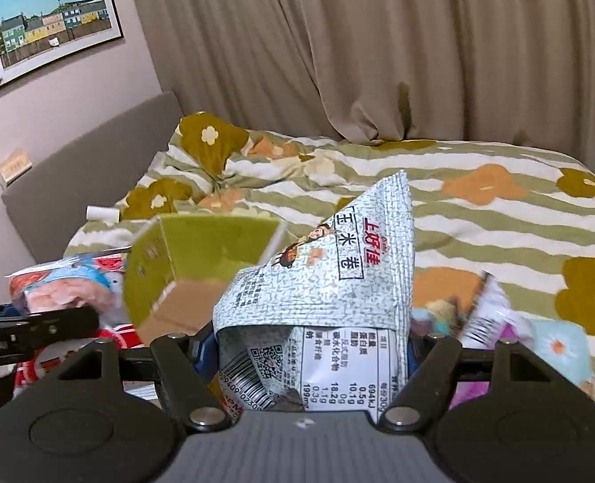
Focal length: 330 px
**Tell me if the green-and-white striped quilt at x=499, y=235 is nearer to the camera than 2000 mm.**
Yes

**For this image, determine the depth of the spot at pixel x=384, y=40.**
1075 mm

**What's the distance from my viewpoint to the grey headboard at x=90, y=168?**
1173 mm

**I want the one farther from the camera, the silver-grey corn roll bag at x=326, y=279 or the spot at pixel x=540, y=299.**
The spot at pixel x=540, y=299

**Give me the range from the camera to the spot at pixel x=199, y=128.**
1255 mm

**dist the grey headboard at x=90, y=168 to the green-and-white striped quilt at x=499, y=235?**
1482 mm

